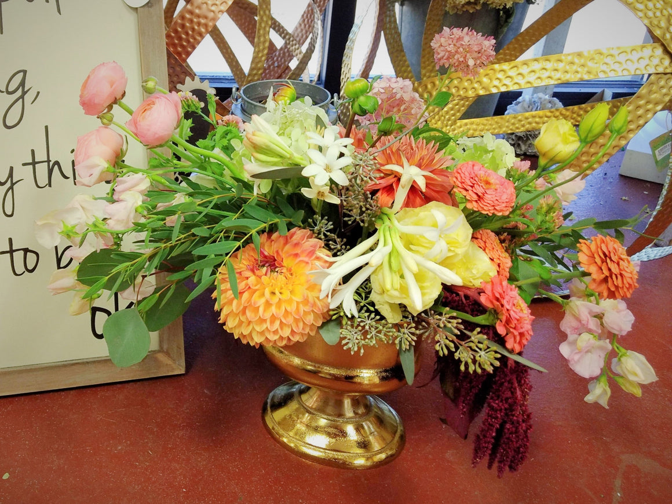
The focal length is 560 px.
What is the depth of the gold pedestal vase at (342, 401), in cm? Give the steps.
Edge pixels: (261, 415), (399, 415)
Real size ~ 13.2 cm
Size in pixels = 399 - 261 = 138 px
Depth = focal length * real size / size in pixels = 560 * 13.2 / 138 = 53.6 cm
